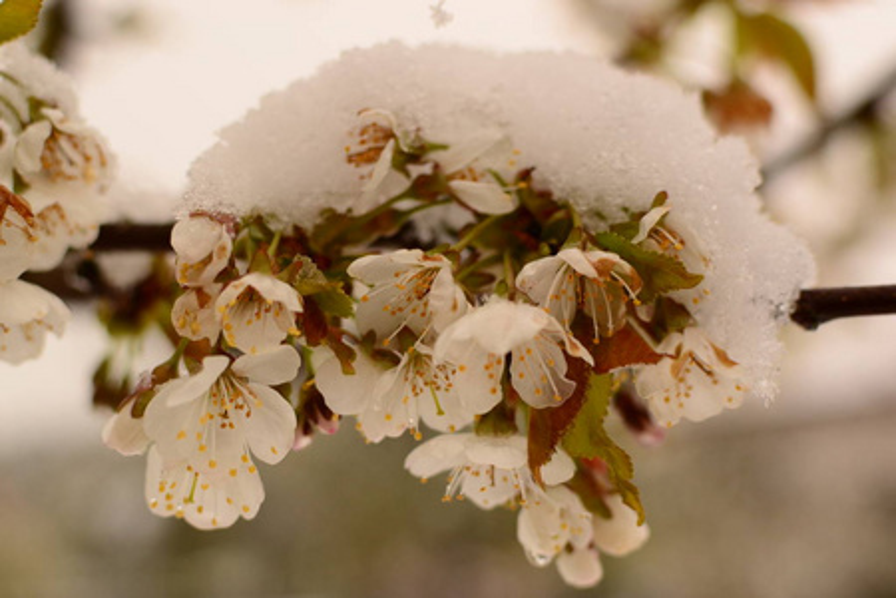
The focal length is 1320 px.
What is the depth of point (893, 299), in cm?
24.6
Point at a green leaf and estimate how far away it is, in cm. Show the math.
Position in the image: (602, 443)
Edge pixels: (588, 381), (640, 523)
Apparent span = sqrt((640 - 588)^2 + (523 - 381)^2) = 151 px
True span ≈ 2.7 cm
Distance from the camera = focal length * true span / apparent span = 1320 * 2.7 / 151 = 23.6 cm
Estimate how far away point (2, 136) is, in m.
0.28
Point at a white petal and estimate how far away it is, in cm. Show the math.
Position in the image: (269, 425)
Edge pixels: (261, 385), (273, 461)
Apparent span = sqrt((273 - 261)^2 + (461 - 385)^2) = 77 px
True span ≈ 1.4 cm
Distance from the camera = focal length * true span / apparent span = 1320 * 1.4 / 77 = 24.0 cm
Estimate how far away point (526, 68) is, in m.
0.29
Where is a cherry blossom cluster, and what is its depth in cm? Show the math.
Position in the image: (433, 343)
Edge pixels: (146, 373), (713, 343)
Apparent span = sqrt((713 - 146)^2 + (373 - 343)^2) = 568 px
True span ≈ 10.4 cm
Distance from the camera = focal length * true span / apparent span = 1320 * 10.4 / 568 = 24.2 cm
